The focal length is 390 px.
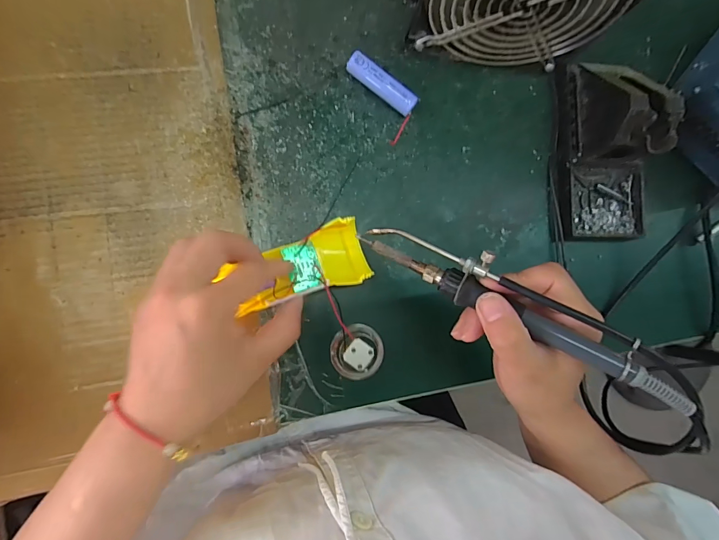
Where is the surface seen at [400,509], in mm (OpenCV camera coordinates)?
(24, 139, 223)

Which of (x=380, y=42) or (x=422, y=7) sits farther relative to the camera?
(x=380, y=42)

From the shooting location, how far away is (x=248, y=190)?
1.027ft

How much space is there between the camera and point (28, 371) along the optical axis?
283mm

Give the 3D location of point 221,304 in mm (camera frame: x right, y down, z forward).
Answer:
(-74, 19, 207)

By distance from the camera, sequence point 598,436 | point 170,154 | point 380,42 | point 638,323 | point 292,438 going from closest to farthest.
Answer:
point 598,436, point 170,154, point 380,42, point 292,438, point 638,323

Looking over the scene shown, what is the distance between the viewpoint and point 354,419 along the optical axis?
38.4 centimetres

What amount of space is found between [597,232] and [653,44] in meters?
0.177

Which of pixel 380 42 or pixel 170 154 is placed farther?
pixel 380 42

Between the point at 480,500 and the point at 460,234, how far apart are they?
203mm

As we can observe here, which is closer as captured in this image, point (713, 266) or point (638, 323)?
point (713, 266)

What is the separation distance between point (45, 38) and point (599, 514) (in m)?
0.487

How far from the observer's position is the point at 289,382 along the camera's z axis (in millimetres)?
316

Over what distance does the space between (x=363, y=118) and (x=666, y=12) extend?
29.2cm

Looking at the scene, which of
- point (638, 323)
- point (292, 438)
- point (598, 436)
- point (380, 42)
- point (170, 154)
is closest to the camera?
point (598, 436)

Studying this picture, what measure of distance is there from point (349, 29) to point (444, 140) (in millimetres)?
123

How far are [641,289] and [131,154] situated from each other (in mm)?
506

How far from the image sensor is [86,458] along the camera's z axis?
7.85 inches

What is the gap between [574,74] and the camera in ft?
1.088

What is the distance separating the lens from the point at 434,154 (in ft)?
1.111

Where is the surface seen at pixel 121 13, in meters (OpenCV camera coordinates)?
(-0.182, -0.195, 0.294)

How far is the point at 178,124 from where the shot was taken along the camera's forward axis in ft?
0.988

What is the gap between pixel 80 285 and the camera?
0.288 meters
